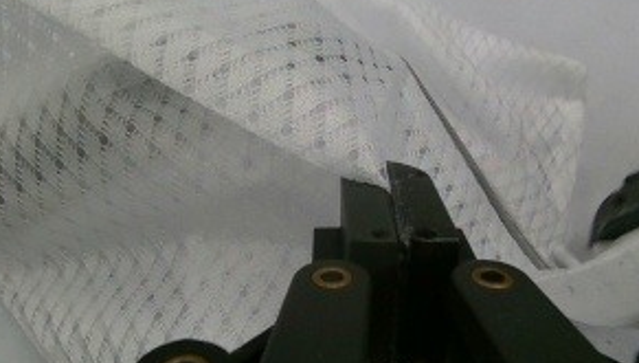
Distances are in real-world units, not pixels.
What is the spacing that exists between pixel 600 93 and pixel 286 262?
20.4 centimetres

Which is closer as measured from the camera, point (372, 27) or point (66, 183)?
point (66, 183)

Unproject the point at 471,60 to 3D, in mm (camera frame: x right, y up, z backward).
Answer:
(72, 58, -227)

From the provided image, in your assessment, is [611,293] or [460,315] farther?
[611,293]

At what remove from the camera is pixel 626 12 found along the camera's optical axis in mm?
293

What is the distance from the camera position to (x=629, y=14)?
293 mm

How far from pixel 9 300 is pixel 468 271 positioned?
0.128 metres

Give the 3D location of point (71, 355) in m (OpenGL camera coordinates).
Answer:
(-0.066, -0.046, -0.126)

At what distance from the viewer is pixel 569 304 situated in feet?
0.436

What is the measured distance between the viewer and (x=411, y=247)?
0.271 feet

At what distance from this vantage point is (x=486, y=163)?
0.206m

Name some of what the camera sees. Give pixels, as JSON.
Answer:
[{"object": "mesh cloth", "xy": [198, 130]}]

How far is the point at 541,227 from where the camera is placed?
197 millimetres

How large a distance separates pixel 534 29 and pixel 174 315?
0.237 m

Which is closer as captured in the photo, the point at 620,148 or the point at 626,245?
the point at 626,245

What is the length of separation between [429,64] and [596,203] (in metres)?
0.100

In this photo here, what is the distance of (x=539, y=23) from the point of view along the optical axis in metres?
0.266

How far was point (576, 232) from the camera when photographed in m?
0.205
